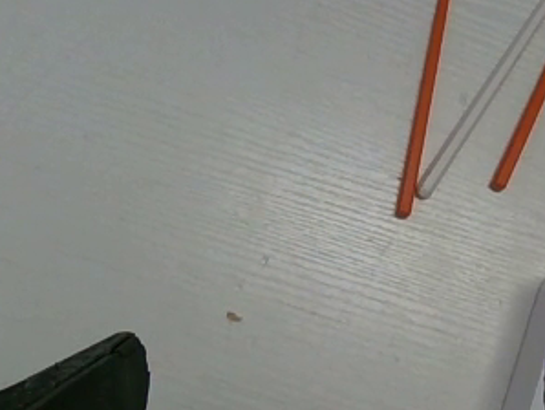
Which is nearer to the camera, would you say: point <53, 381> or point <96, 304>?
Point <53, 381>.
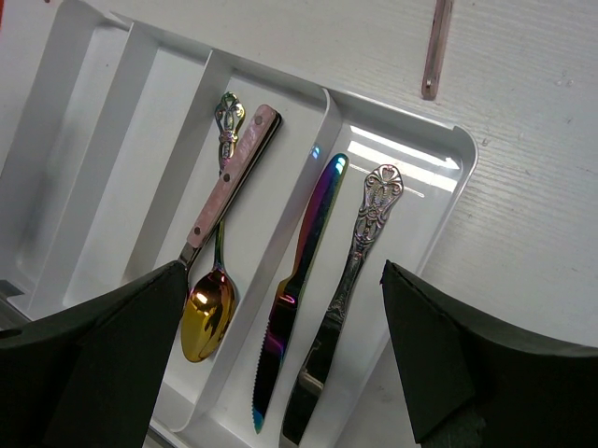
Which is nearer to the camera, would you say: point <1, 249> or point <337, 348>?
Point <337, 348>.
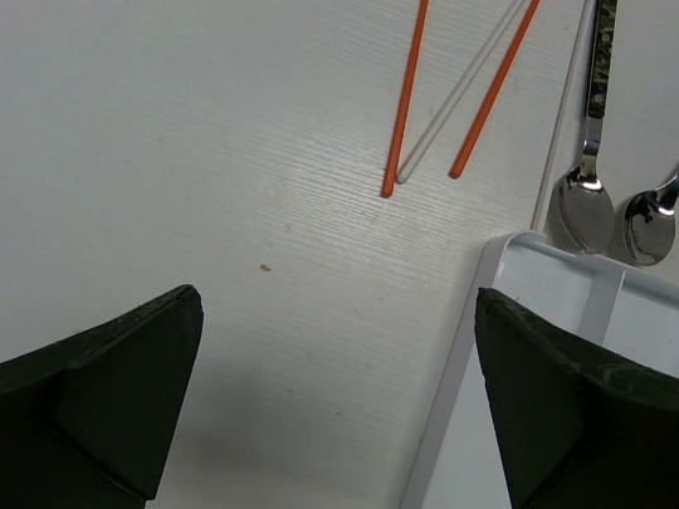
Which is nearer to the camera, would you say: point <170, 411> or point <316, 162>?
Point <170, 411>.
